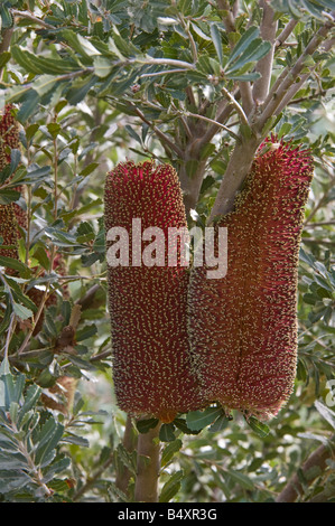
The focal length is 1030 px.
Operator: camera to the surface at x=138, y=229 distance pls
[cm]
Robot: ~85cm
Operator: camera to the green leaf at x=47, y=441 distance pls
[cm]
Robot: ~90cm
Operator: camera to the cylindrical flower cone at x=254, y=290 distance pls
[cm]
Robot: ~85cm
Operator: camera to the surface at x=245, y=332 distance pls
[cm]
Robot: ~85cm
